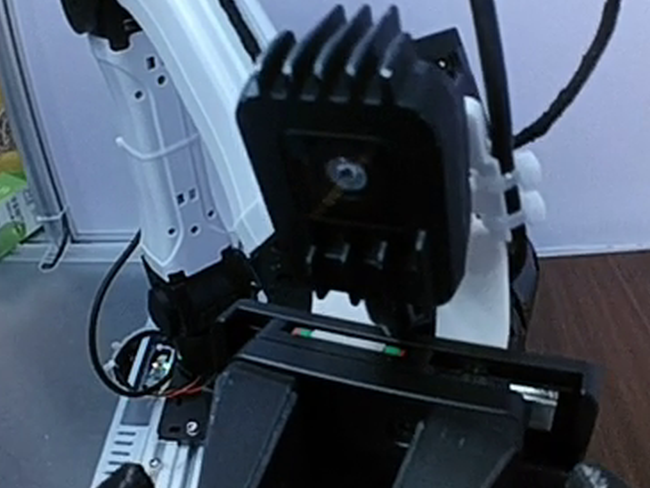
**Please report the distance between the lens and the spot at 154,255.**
18 inches

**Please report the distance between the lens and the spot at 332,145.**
4 inches

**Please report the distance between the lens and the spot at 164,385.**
22 inches

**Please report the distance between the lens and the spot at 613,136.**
26 inches

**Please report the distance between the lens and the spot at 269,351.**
6 inches

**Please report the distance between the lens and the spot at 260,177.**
4 inches

